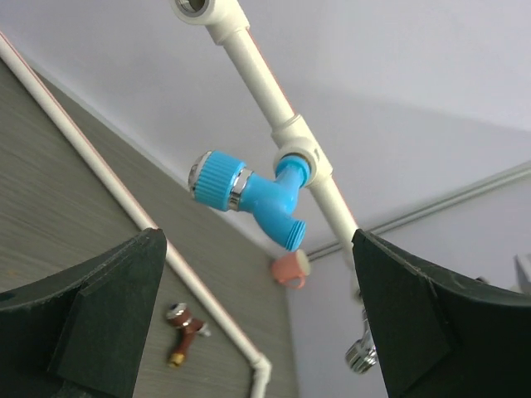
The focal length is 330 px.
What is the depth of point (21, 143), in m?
0.47
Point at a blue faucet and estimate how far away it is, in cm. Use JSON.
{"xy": [221, 184], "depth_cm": 19.9}
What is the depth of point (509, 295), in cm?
7.8
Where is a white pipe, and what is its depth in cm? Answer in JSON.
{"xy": [36, 87], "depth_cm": 51.7}
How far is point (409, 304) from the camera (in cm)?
9.4
